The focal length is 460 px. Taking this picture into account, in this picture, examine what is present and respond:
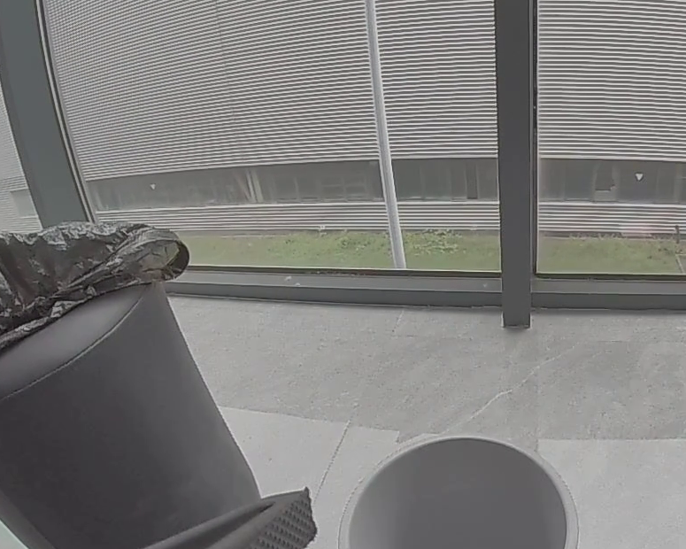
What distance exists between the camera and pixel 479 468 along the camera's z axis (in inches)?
12.44

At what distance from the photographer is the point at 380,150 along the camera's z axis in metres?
0.717

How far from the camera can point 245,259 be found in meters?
0.922

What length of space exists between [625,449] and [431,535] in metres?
0.238

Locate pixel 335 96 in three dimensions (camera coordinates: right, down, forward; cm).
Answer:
(-2.0, -26.3, 68.4)

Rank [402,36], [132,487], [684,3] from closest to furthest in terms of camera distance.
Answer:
1. [132,487]
2. [684,3]
3. [402,36]

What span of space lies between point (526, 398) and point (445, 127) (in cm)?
39.8

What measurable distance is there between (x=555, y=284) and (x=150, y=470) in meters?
0.571

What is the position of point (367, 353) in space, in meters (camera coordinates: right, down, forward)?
(0.033, 0.113, 0.668)

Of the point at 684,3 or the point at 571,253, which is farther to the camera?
the point at 571,253

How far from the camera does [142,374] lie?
1.052ft

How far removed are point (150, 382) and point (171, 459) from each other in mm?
60

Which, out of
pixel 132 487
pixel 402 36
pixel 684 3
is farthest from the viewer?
pixel 402 36

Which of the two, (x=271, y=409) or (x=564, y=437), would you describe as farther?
(x=271, y=409)

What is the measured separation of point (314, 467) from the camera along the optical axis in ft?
1.716

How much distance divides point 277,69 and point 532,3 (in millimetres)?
402

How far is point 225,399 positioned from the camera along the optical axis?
66.0 cm

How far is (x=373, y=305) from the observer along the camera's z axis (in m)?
0.771

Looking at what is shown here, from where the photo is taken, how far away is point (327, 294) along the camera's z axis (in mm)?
803

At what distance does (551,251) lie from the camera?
0.653m

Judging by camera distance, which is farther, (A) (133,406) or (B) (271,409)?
(B) (271,409)

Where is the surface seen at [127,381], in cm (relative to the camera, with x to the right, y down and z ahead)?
(-14.5, 6.8, 30.8)

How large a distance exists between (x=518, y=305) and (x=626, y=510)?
1.066ft
